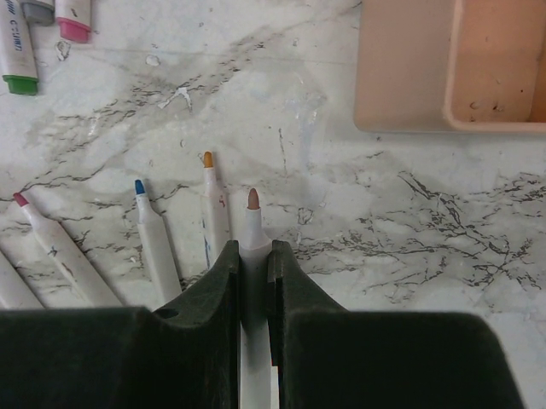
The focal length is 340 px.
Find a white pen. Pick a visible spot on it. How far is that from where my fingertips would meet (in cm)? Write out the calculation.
Where the fingertips would meet: at (259, 247), depth ≈ 14.9 cm
White pen: at (156, 246), depth ≈ 16.3 cm
Forward = object depth − fingertip depth = 16.3 − 14.9 = 1.4 cm
Right of the fingertips ≈ -5.0 cm
Down from the fingertips ≈ 0.1 cm
Distance = √(forward² + right² + down²) = √(1.4² + (-5.0)² + 0.1²) = 5.2 cm
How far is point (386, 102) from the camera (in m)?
0.112
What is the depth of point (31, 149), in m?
0.162
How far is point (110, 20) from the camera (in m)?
0.150
